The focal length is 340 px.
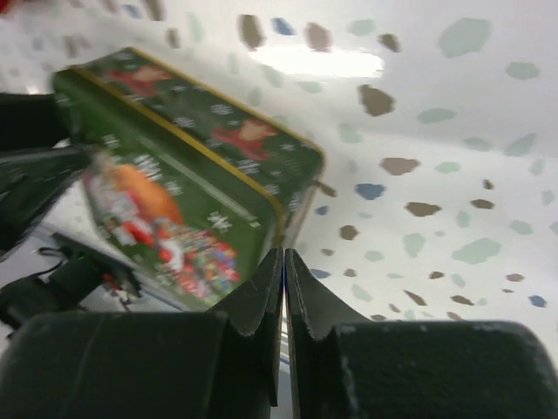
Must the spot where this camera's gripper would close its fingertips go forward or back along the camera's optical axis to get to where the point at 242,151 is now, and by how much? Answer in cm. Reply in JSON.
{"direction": "forward", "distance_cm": 4.2}

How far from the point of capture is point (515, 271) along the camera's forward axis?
19.4cm

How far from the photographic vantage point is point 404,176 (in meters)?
0.19

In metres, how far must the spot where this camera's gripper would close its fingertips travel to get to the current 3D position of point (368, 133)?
0.09

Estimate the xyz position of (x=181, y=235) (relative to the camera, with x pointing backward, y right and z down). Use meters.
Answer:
(-0.219, -0.067, 0.013)

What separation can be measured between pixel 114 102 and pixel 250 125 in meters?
0.08

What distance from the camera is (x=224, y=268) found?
213mm

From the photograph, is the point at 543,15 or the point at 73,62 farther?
the point at 73,62

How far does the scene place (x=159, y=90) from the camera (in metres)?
0.21

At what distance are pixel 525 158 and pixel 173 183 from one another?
17.6 cm

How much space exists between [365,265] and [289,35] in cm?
16.2

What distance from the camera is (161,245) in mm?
245

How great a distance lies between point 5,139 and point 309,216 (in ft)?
0.73

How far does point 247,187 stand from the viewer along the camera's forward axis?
17.7cm

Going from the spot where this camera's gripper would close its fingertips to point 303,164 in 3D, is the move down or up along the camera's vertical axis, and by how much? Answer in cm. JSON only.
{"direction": "up", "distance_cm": 4.7}

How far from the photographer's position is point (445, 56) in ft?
0.48

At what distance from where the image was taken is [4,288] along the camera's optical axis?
0.47 meters

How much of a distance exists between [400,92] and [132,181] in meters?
0.17

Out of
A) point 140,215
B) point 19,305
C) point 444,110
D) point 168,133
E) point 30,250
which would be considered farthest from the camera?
point 30,250

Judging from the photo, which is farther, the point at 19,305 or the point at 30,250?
the point at 30,250

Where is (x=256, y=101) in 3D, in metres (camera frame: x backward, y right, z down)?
(-0.212, -0.018, -0.070)

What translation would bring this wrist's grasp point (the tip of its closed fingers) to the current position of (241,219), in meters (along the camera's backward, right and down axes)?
(-0.025, -0.021, -0.016)

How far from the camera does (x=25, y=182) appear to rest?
0.640 ft

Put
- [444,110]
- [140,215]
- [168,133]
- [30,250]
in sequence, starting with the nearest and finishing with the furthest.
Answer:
[444,110]
[168,133]
[140,215]
[30,250]

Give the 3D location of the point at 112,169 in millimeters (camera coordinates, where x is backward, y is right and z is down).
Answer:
(-221, -112, -29)

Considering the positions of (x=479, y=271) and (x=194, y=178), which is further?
(x=479, y=271)

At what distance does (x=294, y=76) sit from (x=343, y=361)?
182 mm
